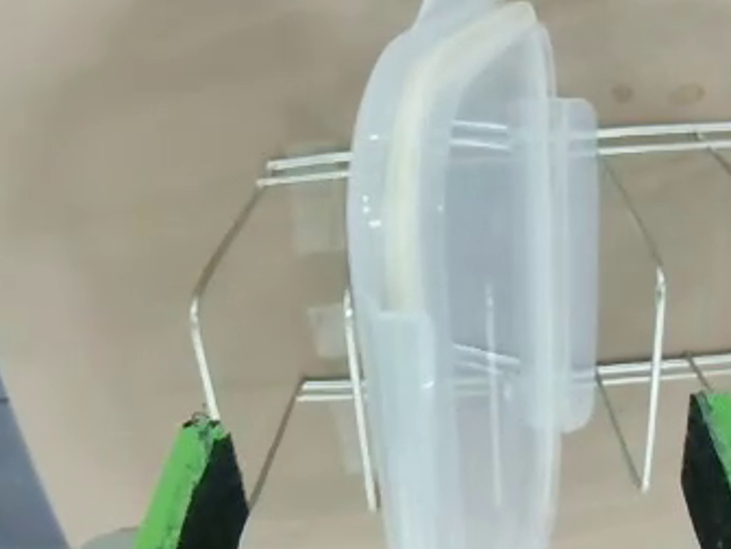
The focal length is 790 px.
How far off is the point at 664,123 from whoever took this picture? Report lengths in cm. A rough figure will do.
25cm.
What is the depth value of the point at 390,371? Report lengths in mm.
124mm.
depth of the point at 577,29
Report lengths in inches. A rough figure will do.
10in.
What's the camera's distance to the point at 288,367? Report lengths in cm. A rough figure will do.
30cm.
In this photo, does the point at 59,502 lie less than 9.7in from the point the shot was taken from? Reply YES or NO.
NO.
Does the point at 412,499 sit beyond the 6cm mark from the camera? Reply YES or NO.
YES.
